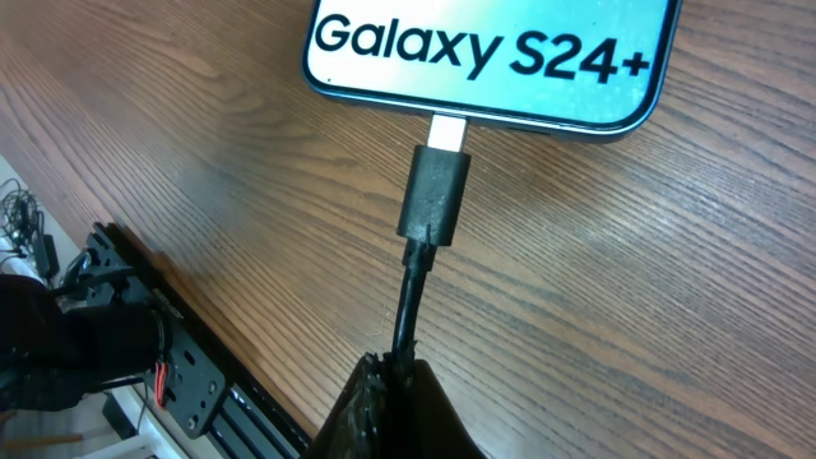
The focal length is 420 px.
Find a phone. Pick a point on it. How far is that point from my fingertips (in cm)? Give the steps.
Where the fingertips would meet: at (403, 379), depth ≈ 9.5 cm
Phone: at (545, 65), depth ≈ 8.3 cm
Forward = object depth − fingertip depth = 8.3 − 9.5 = -1.2 cm
Right of the fingertips ≈ 2.9 cm
Down from the fingertips ≈ -6.7 cm
Straight-line distance = √(forward² + right² + down²) = √((-1.2)² + 2.9² + (-6.7)²) = 7.4 cm
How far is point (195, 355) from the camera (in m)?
0.348
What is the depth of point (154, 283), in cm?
39.5
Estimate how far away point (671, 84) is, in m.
0.236
